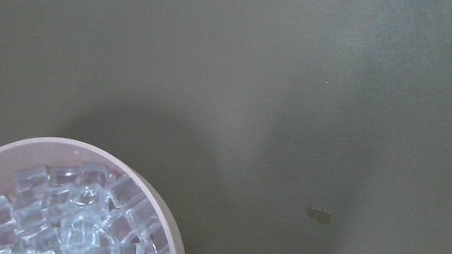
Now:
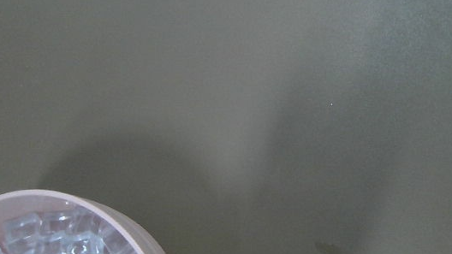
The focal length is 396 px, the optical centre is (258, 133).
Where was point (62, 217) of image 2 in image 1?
[68, 173]
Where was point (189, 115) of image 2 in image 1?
[193, 87]
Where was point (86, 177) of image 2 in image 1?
[91, 141]
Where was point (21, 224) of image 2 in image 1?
[29, 177]
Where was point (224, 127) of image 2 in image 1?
[226, 99]
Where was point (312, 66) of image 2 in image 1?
[311, 47]
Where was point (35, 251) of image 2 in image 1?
[42, 202]
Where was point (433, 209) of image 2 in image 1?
[415, 179]
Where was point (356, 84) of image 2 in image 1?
[350, 65]
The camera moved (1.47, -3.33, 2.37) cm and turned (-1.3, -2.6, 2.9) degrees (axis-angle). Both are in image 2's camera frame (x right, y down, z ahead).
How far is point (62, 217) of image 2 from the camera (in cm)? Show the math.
Match in image 1: (68, 173)
Lens distortion: small
With the camera's turn undone = (68, 173) rotated by (1.3, 2.6, -2.9) degrees = (92, 172)
Parallax in y = 172 - 217 = -45 px
Pixels from centre = 172 - 133 = 39 px
Depth = (focal length × move down - pixels from centre × move ahead) / parallax = (396 × (-3.33) - 39 × 2.37) / (-45) = (-1318.68 - 92.43) / (-45) = -1411.11 / (-45) = 31.4 cm
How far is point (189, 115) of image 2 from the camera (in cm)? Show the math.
Match in image 1: (193, 87)
Lens distortion: small
With the camera's turn undone = (193, 87) rotated by (1.3, 2.6, -2.9) degrees = (209, 81)
Parallax in y = 81 - 115 = -34 px
Pixels from centre = 81 - 133 = -52 px
Depth = (focal length × move down - pixels from centre × move ahead) / parallax = (396 × (-3.33) - (-52) × 2.37) / (-34) = (-1318.68 - (-123.24)) / (-34) = -1195.44 / (-34) = 35.2 cm
